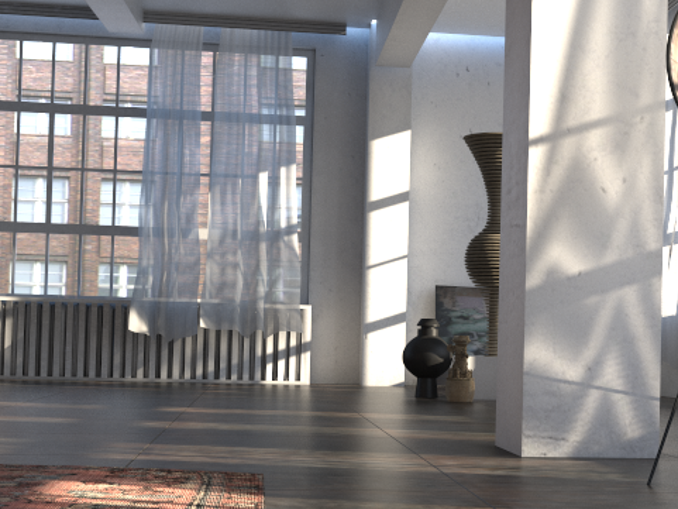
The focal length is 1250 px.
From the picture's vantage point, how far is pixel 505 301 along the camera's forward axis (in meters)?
5.52

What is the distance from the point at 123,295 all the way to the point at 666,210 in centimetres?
588

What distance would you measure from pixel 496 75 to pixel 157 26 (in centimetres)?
380

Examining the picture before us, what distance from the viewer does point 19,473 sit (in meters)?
3.95

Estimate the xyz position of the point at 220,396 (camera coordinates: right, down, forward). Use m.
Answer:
(-0.94, 1.14, 10.08)

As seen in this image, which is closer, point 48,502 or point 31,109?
point 48,502

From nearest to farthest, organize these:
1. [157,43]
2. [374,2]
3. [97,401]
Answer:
[97,401] < [374,2] < [157,43]

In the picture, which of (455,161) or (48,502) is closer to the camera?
(48,502)

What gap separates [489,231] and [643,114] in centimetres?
571

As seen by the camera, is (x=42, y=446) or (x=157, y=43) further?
(x=157, y=43)

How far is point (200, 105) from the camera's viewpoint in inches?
544

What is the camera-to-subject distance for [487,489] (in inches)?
152

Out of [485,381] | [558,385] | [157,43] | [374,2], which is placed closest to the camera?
[558,385]

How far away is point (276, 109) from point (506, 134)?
27.7 feet

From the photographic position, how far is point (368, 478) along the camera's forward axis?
13.6 feet

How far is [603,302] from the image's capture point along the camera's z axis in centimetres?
512

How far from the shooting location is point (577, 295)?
5.12 m

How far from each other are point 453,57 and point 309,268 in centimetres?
292

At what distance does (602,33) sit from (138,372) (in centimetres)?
911

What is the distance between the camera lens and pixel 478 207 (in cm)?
1416

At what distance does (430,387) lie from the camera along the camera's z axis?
1081 cm

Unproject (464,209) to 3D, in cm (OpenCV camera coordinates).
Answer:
(143, -51, 1415)

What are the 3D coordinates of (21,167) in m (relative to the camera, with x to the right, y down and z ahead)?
(-3.39, -0.93, 13.83)
